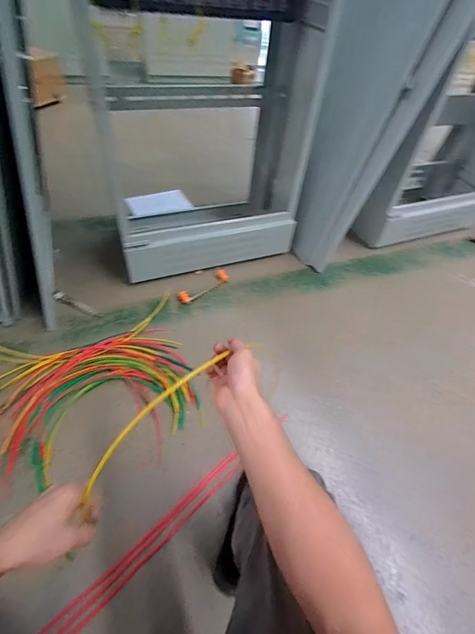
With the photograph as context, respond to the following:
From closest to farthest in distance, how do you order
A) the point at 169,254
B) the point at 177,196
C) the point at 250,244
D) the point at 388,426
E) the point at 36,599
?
the point at 36,599
the point at 388,426
the point at 169,254
the point at 250,244
the point at 177,196

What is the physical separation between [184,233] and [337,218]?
59.8 cm

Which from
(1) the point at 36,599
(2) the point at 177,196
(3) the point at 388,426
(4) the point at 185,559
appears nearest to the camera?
(1) the point at 36,599

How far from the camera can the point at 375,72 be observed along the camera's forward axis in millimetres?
959

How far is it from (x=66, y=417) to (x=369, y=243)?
1458 mm

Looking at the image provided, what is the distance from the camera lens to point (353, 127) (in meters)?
1.063

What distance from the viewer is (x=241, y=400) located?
414 mm

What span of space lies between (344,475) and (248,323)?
1.832ft

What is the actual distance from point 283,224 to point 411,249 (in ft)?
2.296

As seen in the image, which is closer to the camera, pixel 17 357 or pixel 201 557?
pixel 201 557

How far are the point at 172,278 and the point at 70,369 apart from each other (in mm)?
499

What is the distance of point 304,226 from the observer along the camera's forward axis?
1.367 metres

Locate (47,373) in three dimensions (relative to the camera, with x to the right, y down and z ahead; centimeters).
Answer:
(-53.7, 15.6, 97.4)

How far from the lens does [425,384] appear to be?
107.7cm

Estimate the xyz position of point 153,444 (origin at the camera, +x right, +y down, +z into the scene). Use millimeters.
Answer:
(-220, 332, 908)

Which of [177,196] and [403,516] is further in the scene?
[177,196]

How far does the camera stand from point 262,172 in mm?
1428

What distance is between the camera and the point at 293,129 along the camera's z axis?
4.073 ft

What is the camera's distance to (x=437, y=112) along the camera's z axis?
3.628 ft

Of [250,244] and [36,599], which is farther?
[250,244]

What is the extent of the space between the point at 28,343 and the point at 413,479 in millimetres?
1187

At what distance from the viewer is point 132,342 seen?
108.4cm

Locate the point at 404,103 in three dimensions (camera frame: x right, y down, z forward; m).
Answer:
(0.533, -0.679, 0.995)
